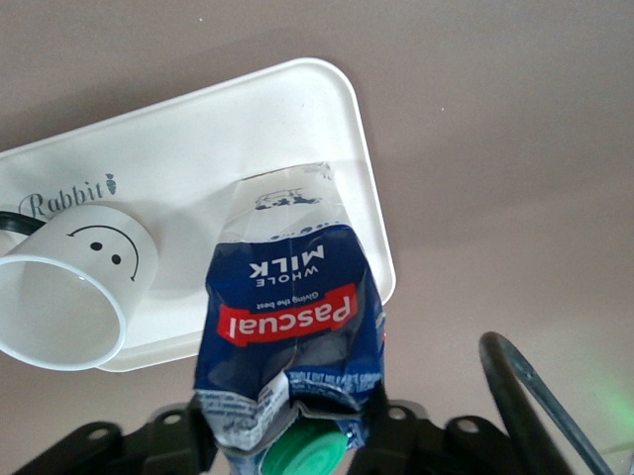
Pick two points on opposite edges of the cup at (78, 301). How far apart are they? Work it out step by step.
Physical size ≈ 11.6 cm
Endpoints: (78, 207), (78, 369)
Apparent size = 369 - 207 = 162 px
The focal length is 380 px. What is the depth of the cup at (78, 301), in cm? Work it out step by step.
Distance = focal length × physical size / apparent size = 380 × 11.6 / 162 = 27.2 cm
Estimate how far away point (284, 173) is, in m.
0.286
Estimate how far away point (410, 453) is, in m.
0.095
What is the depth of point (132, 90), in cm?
26.2
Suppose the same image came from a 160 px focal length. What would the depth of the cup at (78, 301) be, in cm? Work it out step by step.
Distance = focal length × physical size / apparent size = 160 × 11.6 / 162 = 11.5 cm
